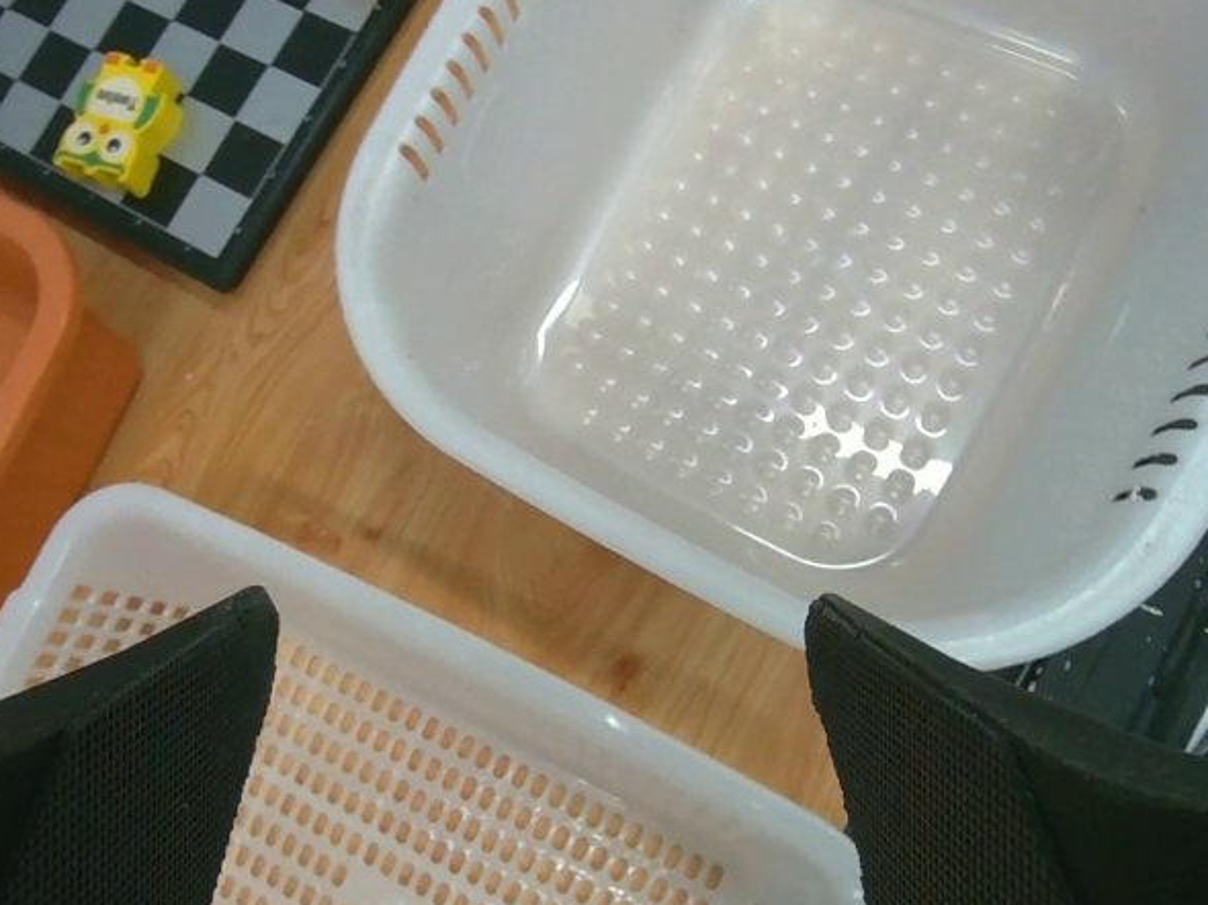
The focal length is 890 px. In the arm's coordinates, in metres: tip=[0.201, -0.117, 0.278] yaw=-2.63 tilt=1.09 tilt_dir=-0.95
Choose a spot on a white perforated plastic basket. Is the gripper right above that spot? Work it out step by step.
White perforated plastic basket: pixel (842, 281)
Where the gripper would land: (660, 656)
Gap right in the picture ≈ 0.090 m
Gap up in the picture ≈ 0.178 m
Picture right, in the arm's axes = (cos(yaw), sin(yaw)) = (cos(-2.63), sin(-2.63)) = (-0.872, -0.490)
Picture up, in the arm's axes = (-sin(yaw), cos(yaw)) = (0.490, -0.872)
Move = gap right * picture right + gap up * picture up = 0.090 * (-0.872, -0.490) + 0.178 * (0.490, -0.872) = (0.009, -0.199) m
Goal = tip + move = (0.201, -0.117) + (0.009, -0.199) = (0.210, -0.316) m
Distance to move = sqrt(0.009^2 + (-0.199)^2) = 0.199 m
Lined up (within 0.02 m)? 0.199 >= 0.02, so no
